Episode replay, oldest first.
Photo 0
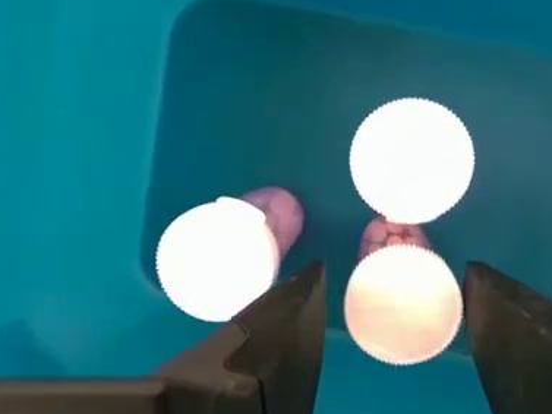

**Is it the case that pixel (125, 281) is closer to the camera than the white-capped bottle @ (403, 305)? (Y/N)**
N.

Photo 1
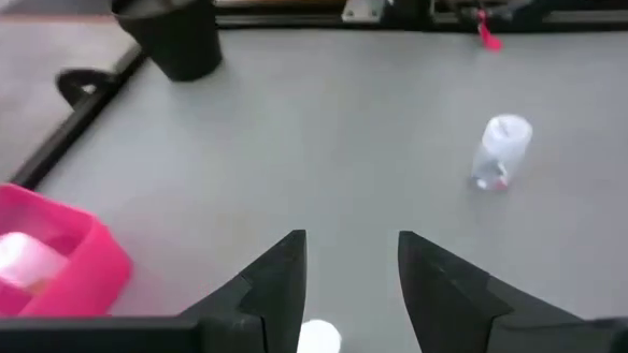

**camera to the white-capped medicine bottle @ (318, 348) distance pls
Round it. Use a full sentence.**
The estimated depth of the white-capped medicine bottle @ (318, 348) from the camera is 18 cm.

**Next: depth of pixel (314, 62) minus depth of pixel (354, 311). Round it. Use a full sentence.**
Taking pixel (354, 311) as the reference, pixel (314, 62) is farther away by 19 cm.

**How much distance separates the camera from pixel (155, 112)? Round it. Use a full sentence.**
Looking through the camera, pixel (155, 112) is about 42 cm away.

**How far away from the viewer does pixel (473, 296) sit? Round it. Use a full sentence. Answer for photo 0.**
The camera depth at pixel (473, 296) is 9 cm.

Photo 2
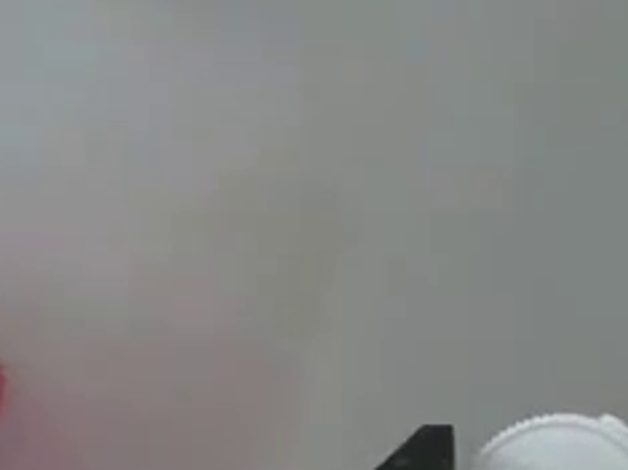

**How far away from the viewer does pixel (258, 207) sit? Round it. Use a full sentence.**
The picture puts pixel (258, 207) at a depth of 26 cm.

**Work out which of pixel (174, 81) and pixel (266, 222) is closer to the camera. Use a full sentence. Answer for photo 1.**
Of pixel (174, 81) and pixel (266, 222), the camera is closer to pixel (266, 222).

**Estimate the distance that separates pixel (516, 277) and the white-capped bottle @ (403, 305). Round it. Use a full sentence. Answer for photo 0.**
A string stretched from pixel (516, 277) to the white-capped bottle @ (403, 305) would measure 8 cm.

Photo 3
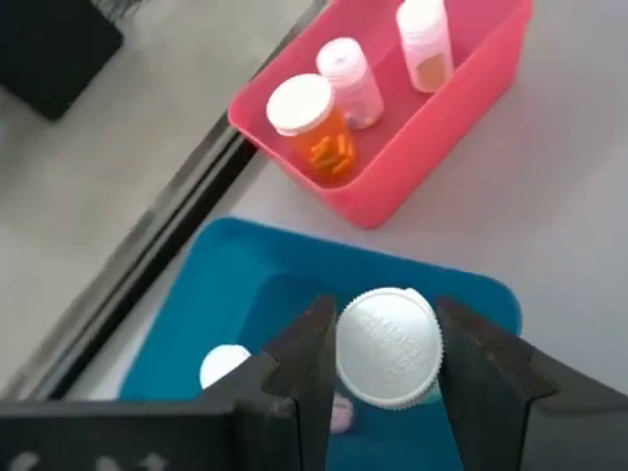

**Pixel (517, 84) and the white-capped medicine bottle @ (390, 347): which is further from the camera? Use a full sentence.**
For pixel (517, 84) versus the white-capped medicine bottle @ (390, 347), the deeper object is pixel (517, 84).

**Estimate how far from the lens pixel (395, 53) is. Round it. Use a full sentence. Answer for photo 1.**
From the lens, pixel (395, 53) is about 43 cm away.

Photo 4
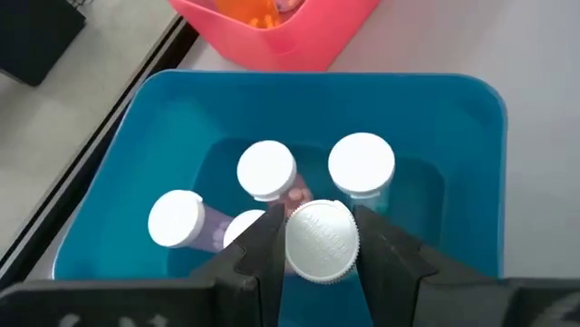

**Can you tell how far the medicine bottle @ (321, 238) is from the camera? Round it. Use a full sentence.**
In this image, the depth of the medicine bottle @ (321, 238) is roughly 10 cm.

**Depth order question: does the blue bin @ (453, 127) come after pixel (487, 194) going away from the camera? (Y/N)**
Y.

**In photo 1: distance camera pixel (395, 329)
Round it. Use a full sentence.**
The camera sees pixel (395, 329) at a depth of 24 cm.

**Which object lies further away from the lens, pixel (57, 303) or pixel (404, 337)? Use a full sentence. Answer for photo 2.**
Seen from the camera, of pixel (57, 303) and pixel (404, 337) the further one is pixel (57, 303).

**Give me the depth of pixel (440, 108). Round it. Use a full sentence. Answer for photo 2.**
The distance from the camera to pixel (440, 108) comes out to 25 cm.

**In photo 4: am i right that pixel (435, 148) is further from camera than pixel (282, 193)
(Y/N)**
Y.

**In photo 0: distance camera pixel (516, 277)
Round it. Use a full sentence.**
The camera depth at pixel (516, 277) is 16 cm.

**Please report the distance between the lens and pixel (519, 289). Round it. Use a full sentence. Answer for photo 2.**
The camera depth at pixel (519, 289) is 21 cm.

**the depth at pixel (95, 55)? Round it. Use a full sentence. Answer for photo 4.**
Along the camera's viewing axis, pixel (95, 55) is 179 cm out.

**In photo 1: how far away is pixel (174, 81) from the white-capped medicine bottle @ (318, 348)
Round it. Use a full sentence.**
The straight-line distance between the white-capped medicine bottle @ (318, 348) and pixel (174, 81) is 39 cm.

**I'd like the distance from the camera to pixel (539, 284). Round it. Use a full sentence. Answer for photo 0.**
Measured from the camera, pixel (539, 284) is 15 cm away.

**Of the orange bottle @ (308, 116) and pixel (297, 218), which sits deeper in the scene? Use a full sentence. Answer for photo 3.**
Between the orange bottle @ (308, 116) and pixel (297, 218), the object deeper in the scene is pixel (297, 218).

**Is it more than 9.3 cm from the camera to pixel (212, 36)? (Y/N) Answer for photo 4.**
Y.

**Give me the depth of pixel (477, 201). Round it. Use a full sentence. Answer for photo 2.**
The camera is separated from pixel (477, 201) by 23 cm.

